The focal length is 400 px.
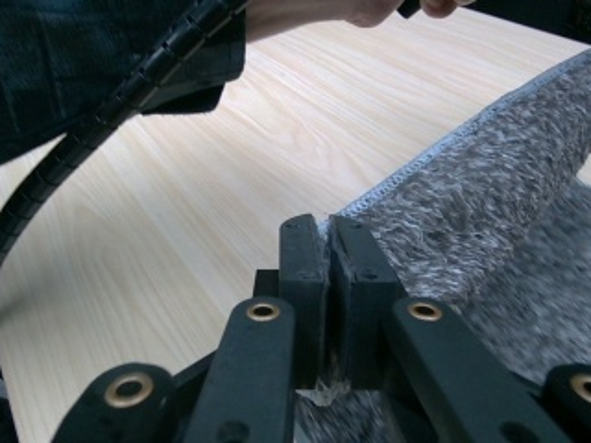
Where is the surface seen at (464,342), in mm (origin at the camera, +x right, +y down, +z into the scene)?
(26, 19, 62)

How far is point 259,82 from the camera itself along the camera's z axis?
40.9 centimetres

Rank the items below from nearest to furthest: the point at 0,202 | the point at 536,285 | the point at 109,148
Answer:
the point at 536,285
the point at 0,202
the point at 109,148

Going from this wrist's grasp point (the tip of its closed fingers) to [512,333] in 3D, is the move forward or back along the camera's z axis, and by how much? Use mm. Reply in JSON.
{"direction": "forward", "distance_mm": 92}

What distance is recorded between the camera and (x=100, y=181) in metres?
0.31

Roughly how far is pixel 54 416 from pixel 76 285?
0.08 metres

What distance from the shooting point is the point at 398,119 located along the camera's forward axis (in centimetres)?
35.3

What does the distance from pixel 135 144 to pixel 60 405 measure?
21.6 centimetres

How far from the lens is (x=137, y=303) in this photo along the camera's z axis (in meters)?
0.23

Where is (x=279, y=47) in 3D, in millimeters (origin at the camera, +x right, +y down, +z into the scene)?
(-18, -204, 467)

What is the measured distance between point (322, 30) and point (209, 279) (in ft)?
1.26

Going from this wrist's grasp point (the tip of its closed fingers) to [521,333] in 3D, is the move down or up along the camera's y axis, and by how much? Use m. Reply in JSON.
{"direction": "down", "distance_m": 0.050}

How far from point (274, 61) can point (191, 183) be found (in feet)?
0.68

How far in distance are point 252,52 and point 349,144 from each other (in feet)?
0.68

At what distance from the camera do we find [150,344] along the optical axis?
21.1cm

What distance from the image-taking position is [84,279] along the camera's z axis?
0.24 meters

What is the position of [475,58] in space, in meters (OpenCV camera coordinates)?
(0.192, -0.175, 0.432)

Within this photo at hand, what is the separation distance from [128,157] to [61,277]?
121mm

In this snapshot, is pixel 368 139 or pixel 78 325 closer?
pixel 78 325

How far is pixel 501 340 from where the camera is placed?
20.2cm

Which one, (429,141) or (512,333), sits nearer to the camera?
(512,333)

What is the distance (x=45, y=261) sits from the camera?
253 millimetres

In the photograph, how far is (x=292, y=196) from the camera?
288 millimetres

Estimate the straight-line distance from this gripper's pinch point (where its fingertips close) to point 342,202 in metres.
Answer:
0.17

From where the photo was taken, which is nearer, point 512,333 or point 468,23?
point 512,333

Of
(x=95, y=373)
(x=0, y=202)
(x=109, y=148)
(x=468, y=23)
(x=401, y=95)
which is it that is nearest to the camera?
(x=95, y=373)

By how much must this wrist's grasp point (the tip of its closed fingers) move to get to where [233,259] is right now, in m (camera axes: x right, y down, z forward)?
(-0.045, 0.017, 0.137)
